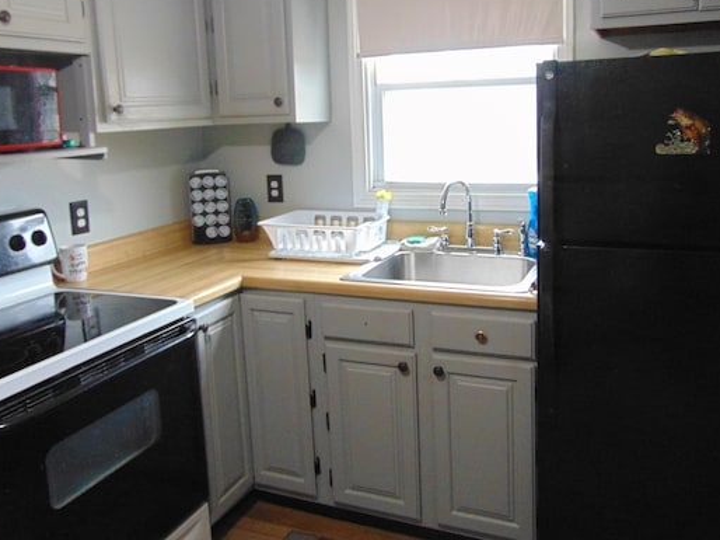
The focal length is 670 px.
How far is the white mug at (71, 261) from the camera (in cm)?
228.5
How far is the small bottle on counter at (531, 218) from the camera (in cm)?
236.9
